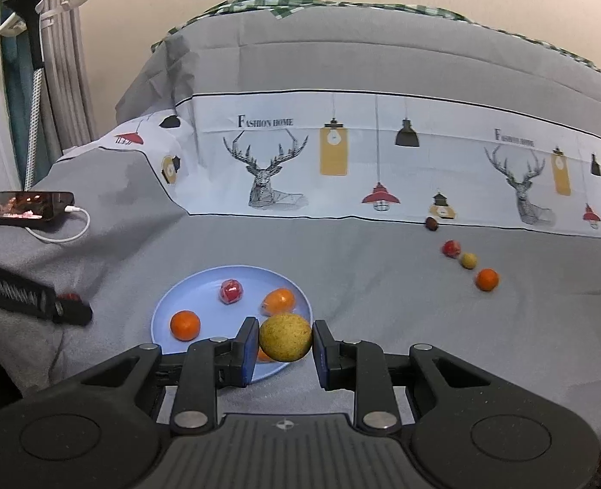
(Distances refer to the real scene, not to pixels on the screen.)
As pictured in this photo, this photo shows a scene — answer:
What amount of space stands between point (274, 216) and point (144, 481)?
0.615m

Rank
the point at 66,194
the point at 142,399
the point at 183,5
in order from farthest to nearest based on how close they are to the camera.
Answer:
1. the point at 183,5
2. the point at 66,194
3. the point at 142,399

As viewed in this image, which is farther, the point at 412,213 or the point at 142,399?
the point at 412,213

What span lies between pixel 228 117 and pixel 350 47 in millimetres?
337

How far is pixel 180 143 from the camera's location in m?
0.681

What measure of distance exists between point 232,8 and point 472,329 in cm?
88.4

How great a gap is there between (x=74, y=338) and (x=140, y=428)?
398 mm

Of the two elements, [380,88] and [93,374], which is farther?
[380,88]

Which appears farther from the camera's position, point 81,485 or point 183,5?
point 183,5

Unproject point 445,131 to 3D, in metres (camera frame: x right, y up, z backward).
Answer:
(0.344, 0.266, -0.672)

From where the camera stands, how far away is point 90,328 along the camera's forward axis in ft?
1.156

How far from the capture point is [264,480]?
40 mm

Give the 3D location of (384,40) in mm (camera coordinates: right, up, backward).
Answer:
(208, 491, -641)

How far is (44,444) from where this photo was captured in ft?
0.116

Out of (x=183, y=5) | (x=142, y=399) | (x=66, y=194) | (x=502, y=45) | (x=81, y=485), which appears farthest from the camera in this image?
(x=183, y=5)

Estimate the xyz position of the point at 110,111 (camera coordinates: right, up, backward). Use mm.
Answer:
(-682, 486, -941)

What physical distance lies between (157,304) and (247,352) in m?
0.335

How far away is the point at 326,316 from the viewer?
16.47 inches

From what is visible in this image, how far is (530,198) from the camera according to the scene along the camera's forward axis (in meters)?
0.644

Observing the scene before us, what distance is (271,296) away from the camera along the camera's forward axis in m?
0.412

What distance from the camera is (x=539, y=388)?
0.958ft

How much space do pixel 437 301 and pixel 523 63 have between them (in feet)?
2.380

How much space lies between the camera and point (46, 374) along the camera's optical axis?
255mm
